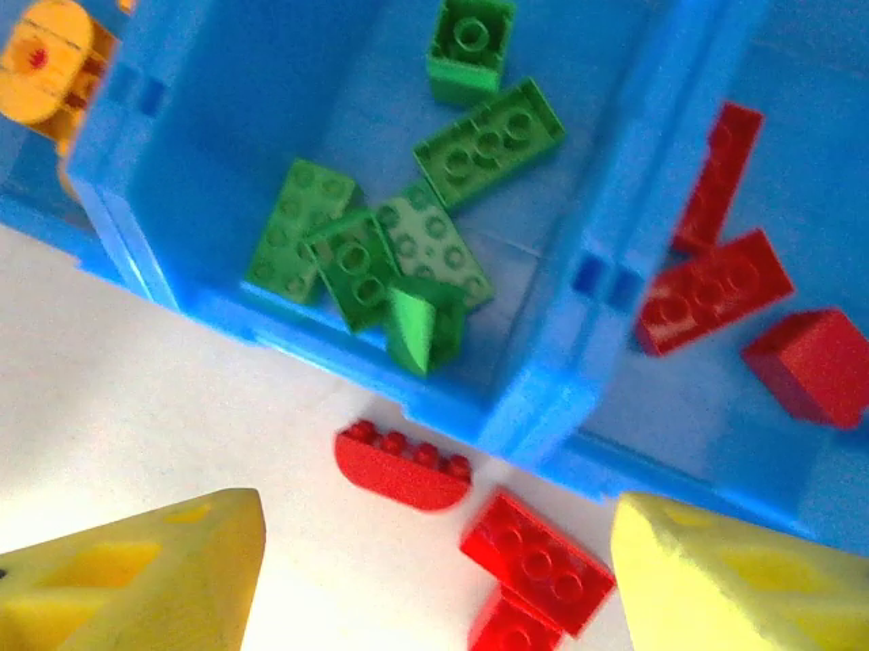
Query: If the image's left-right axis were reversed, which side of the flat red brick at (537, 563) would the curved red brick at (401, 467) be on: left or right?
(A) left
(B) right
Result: B
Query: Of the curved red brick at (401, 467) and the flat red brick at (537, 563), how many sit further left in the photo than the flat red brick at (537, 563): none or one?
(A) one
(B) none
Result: A
